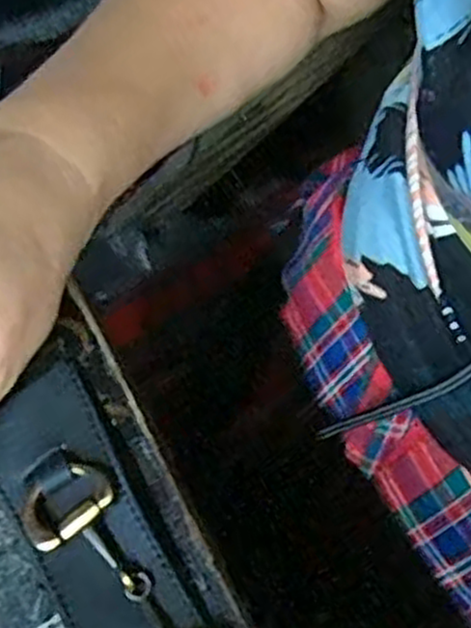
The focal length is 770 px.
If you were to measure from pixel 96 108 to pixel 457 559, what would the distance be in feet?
0.744

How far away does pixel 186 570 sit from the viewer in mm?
212

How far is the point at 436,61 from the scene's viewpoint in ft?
0.827

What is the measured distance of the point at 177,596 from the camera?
20.7 cm

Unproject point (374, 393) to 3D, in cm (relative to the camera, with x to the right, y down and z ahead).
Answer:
(5.9, 3.4, 32.9)

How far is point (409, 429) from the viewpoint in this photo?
0.323 meters

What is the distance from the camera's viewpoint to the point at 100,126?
256 mm

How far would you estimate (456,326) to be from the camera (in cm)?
28.8

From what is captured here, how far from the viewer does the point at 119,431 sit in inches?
9.15

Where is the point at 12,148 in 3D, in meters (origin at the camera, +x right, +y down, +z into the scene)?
(-0.070, -0.052, 0.239)

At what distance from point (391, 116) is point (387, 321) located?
0.313 ft

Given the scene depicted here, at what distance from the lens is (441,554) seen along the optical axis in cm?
32.1

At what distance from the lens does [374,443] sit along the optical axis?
1.088 ft

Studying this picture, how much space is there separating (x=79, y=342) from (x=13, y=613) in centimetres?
8.1

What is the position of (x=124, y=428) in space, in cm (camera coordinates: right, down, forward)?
(-3.3, 3.5, 23.3)

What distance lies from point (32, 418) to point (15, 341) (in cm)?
2.6

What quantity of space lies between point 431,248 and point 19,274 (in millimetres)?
163

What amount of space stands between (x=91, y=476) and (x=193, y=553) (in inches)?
1.41
